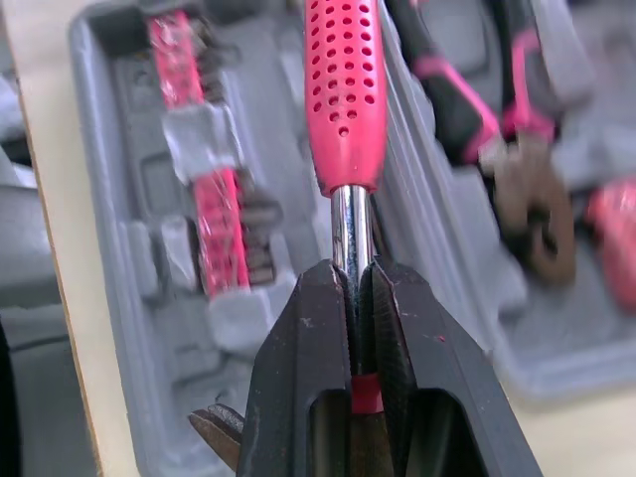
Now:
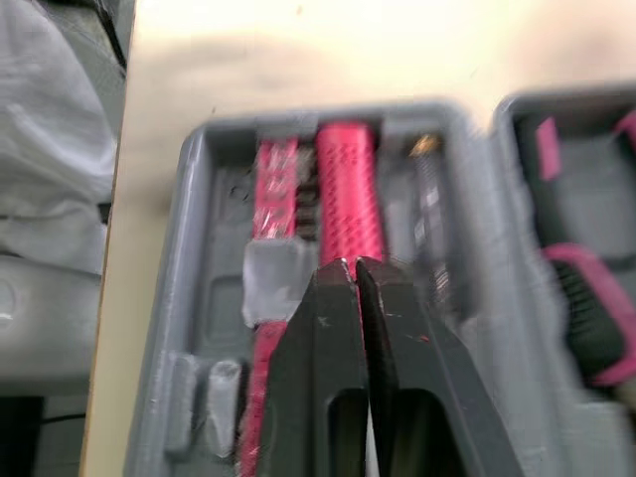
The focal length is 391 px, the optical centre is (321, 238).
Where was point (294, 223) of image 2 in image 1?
[201, 89]
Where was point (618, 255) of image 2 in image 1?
[471, 66]
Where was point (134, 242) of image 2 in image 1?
[50, 146]
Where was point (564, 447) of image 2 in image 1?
[441, 208]
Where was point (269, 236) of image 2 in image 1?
[183, 105]
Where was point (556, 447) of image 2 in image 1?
[435, 209]
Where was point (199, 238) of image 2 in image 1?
[115, 124]
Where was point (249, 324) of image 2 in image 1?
[184, 183]
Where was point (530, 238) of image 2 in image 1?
[403, 61]
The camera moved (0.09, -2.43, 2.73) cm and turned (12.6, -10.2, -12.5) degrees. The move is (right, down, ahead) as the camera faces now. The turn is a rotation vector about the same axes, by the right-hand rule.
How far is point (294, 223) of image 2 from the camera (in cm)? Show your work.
Match in image 1: (201, 89)
Lens distortion: small
Without the rotation = (201, 89) rotated by (-12.6, 10.2, 12.5) degrees = (301, 171)
Parallax in y = 171 - 223 = -52 px
Pixels from centre = 171 - 238 = -67 px
Depth = (focal length × move down - pixels from centre × move ahead) / parallax = (391 × (-2.43) - (-67) × 2.73) / (-52) = (-950.13 - (-182.91)) / (-52) = -767.22 / (-52) = 14.8 cm
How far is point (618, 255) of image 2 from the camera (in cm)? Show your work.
Match in image 1: (471, 66)
Lens distortion: small
Without the rotation = (471, 66) rotated by (-12.6, 10.2, 12.5) degrees = (571, 194)
Parallax in y = 194 - 255 = -61 px
Pixels from centre = 194 - 238 = -44 px
Depth = (focal length × move down - pixels from centre × move ahead) / parallax = (391 × (-2.43) - (-44) × 2.73) / (-61) = (-950.13 - (-120.12)) / (-61) = -830.01 / (-61) = 13.6 cm
